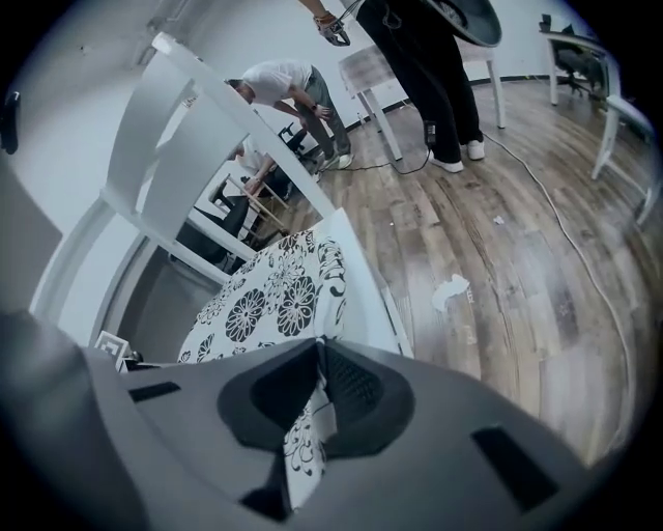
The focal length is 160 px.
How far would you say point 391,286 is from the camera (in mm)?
580

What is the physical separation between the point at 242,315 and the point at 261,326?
60 millimetres

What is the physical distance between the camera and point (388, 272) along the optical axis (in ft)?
2.010

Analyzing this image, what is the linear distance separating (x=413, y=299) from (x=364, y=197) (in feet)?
2.243

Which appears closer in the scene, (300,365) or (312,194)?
(300,365)

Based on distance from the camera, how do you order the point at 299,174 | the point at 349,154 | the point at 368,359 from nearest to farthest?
the point at 368,359, the point at 299,174, the point at 349,154

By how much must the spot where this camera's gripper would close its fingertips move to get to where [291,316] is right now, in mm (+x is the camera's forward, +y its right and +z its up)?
(90, -43, -15)

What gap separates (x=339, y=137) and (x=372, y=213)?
0.961m

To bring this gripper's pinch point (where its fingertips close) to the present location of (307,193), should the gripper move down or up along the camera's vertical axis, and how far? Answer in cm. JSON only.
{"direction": "up", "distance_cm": 17.1}

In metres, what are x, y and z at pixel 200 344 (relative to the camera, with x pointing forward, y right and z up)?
(0.246, -0.264, -0.164)

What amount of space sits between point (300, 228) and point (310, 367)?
1175 mm

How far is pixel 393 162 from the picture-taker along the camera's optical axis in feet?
3.086

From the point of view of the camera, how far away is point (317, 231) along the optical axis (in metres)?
0.254

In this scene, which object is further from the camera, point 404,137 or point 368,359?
point 404,137

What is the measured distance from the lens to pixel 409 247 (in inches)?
23.92

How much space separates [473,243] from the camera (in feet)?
1.502

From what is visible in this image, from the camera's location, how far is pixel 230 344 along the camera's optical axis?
22.7 centimetres

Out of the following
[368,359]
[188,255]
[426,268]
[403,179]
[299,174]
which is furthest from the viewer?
[403,179]

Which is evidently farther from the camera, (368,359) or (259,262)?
(259,262)

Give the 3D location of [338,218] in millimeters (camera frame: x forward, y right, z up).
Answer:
(259, 15, 80)

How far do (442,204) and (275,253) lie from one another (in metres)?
0.740

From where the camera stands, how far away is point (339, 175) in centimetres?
125.0

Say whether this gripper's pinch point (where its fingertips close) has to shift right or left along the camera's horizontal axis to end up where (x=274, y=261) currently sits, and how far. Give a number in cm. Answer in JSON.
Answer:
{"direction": "left", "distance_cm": 9.2}

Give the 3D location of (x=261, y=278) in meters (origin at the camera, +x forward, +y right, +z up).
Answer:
(0.268, -0.123, -0.024)

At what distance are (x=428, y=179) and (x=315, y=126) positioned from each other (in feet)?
4.130

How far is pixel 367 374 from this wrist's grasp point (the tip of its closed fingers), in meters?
0.050

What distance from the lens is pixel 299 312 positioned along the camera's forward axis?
0.193 metres
